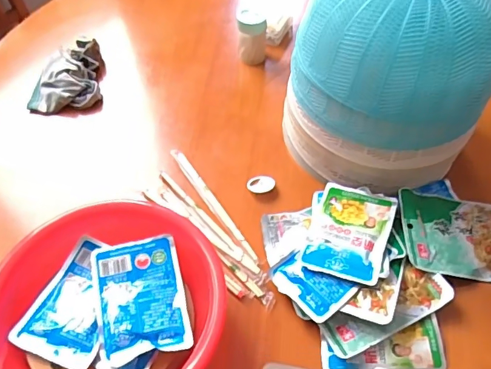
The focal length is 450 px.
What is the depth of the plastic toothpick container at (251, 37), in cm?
73.4
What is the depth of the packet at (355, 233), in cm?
52.3
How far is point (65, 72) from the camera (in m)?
0.696
